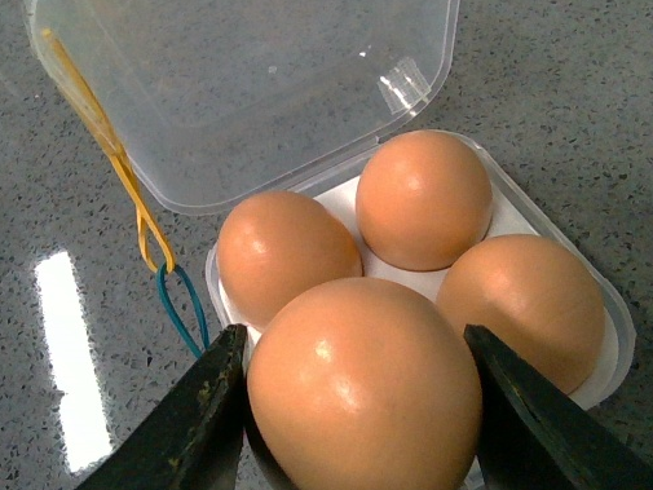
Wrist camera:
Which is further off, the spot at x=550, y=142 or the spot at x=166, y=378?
the spot at x=550, y=142
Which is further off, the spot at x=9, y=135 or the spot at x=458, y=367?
the spot at x=9, y=135
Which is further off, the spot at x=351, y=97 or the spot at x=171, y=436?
the spot at x=351, y=97
